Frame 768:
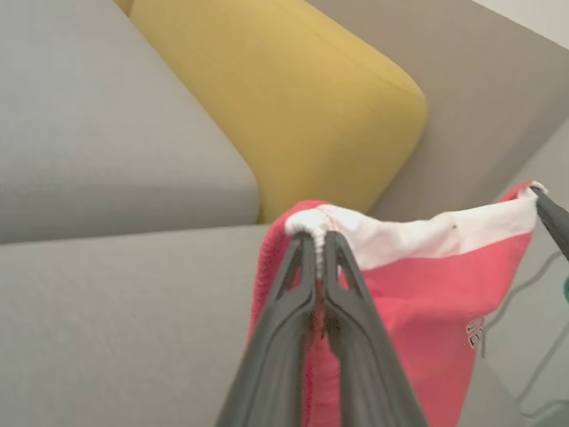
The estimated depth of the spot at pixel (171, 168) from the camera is 0.67 metres.
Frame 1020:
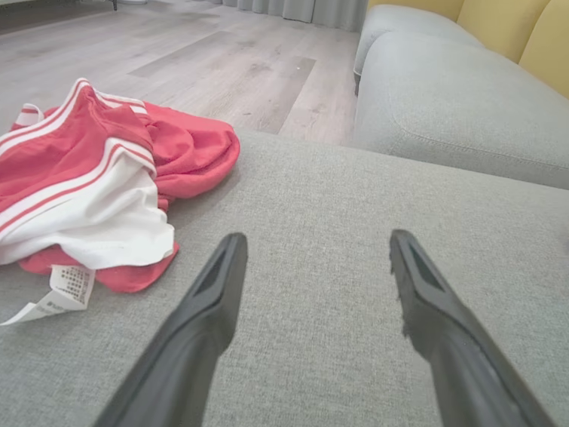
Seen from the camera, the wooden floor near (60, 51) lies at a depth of 1.81 metres.
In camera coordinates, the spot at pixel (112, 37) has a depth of 2.12 metres.
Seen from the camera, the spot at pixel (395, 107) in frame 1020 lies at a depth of 0.72 metres.
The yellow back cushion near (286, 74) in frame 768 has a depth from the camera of 0.85 metres.
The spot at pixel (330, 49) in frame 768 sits 0.80 metres from the camera.
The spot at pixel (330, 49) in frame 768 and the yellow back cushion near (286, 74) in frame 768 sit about 0.12 metres from each other.
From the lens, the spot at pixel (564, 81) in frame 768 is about 0.71 metres away.
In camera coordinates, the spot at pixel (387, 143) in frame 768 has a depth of 0.80 metres.
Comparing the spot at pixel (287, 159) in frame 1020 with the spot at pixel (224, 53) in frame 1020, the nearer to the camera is the spot at pixel (287, 159) in frame 1020.
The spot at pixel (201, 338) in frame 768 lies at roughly 0.38 metres from the camera.
